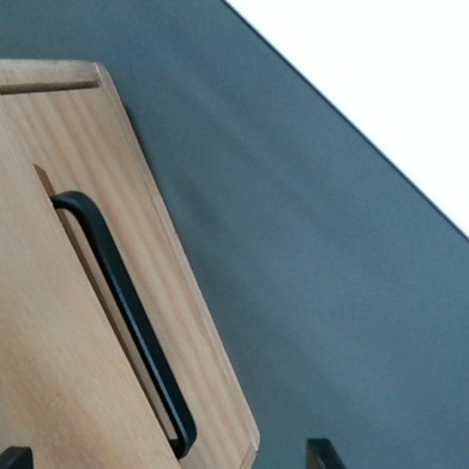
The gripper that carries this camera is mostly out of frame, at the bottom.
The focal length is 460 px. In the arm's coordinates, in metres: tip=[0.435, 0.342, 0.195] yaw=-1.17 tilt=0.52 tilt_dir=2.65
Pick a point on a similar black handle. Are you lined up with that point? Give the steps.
Similar black handle: at (132, 323)
Where the gripper would land: (300, 244)
Error right in the image: about -0.059 m
Error up in the image: about -0.006 m
Image right, in the arm's axes = (cos(yaw), sin(yaw)) = (cos(-1.17), sin(-1.17)) = (0.390, -0.921)
Image up, in the arm's axes = (-sin(yaw), cos(yaw)) = (0.921, 0.390)
Move = error right * image right + error up * image up = -0.059 * (0.390, -0.921) + (-0.006) * (0.921, 0.390) = (-0.029, 0.052) m
New position = tip + move = (0.435, 0.342) + (-0.029, 0.052) = (0.406, 0.394) m
Distance to move = sqrt((-0.029)^2 + 0.052^2) = 0.060 m
Lined up (within 0.02 m)? 0.060 >= 0.02, so no
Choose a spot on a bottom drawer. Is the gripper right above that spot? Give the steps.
Bottom drawer: at (152, 276)
Where the gripper would land: (300, 244)
Error right in the image: about -0.089 m
Error up in the image: about -0.016 m
Image right, in the arm's axes = (cos(yaw), sin(yaw)) = (cos(-1.17), sin(-1.17)) = (0.390, -0.921)
Image up, in the arm's axes = (-sin(yaw), cos(yaw)) = (0.921, 0.390)
Move = error right * image right + error up * image up = -0.089 * (0.390, -0.921) + (-0.016) * (0.921, 0.390) = (-0.049, 0.076) m
New position = tip + move = (0.435, 0.342) + (-0.049, 0.076) = (0.386, 0.418) m
Distance to move = sqrt((-0.049)^2 + 0.076^2) = 0.090 m
Lined up (within 0.02 m)? 0.090 >= 0.02, so no
